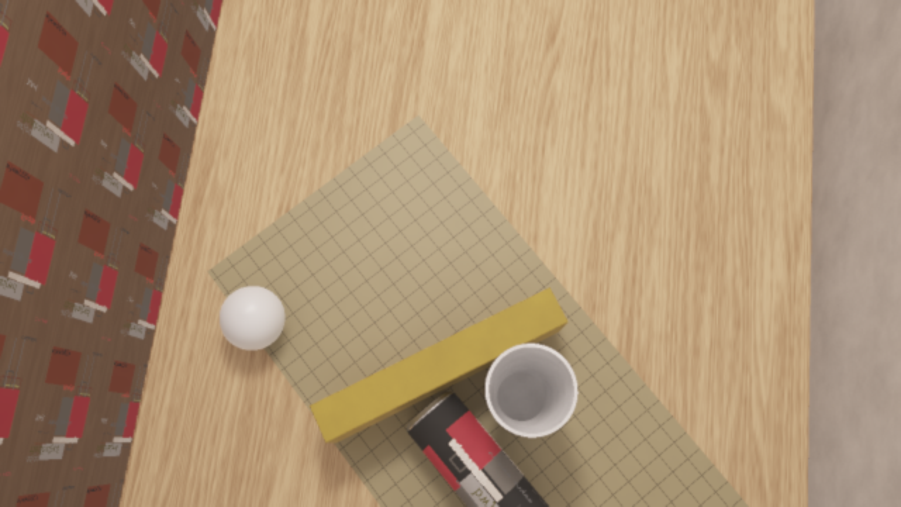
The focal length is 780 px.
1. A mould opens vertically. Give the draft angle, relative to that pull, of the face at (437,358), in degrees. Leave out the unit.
90
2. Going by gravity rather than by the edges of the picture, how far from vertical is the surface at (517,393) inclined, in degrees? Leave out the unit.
90
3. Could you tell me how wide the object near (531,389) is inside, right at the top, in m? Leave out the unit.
0.066
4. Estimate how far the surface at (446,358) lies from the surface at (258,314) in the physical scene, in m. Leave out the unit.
0.167
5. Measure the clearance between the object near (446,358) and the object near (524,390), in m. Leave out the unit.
0.005
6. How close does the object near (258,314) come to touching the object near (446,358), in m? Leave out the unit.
0.070
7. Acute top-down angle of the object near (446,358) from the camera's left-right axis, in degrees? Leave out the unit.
26
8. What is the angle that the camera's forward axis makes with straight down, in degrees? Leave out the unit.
13
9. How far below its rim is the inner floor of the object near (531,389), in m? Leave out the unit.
0.102
